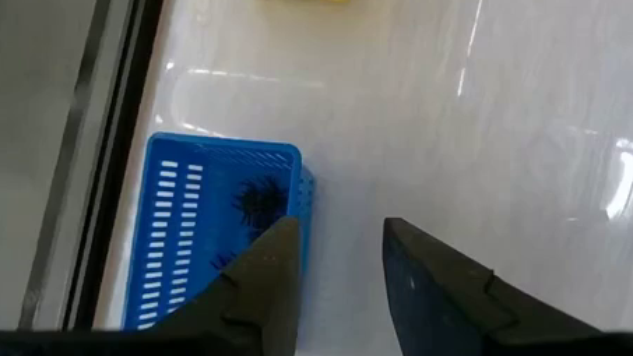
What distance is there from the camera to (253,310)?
6.3 centimetres

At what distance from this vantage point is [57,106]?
5.485 ft

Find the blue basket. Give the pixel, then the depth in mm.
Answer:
[200,231], 339 mm

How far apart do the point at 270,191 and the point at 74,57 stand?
1671 millimetres

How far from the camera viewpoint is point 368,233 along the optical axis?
299 millimetres

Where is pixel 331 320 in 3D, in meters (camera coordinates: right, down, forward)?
(0.010, 0.094, 0.305)

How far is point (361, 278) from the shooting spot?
0.299m

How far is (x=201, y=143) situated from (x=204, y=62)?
0.104 meters

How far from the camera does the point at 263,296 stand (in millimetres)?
68

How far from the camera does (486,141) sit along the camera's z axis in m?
0.274

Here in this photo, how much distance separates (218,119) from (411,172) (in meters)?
0.154

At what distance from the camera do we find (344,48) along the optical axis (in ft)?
1.025

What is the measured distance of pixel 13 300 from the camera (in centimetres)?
168.9

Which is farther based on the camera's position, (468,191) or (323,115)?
(323,115)

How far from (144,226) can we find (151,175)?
35 mm

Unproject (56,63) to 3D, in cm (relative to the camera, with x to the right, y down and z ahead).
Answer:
(-101.0, -44.4, 169.3)

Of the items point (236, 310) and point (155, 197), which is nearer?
point (236, 310)

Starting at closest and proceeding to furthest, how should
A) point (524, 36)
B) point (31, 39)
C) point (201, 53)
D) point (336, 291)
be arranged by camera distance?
point (524, 36)
point (336, 291)
point (201, 53)
point (31, 39)
